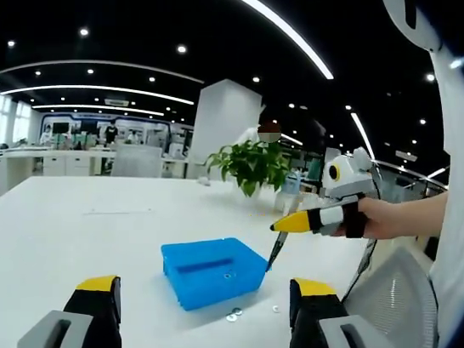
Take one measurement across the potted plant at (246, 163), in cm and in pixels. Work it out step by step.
Real size ≈ 22.9 cm
Endpoints: (242, 144), (254, 193)
Apparent size = √((254 - 242)² + (193 - 144)²) = 50 px
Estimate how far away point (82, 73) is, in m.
2.634
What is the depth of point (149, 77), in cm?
335.0
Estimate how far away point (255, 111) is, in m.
3.199
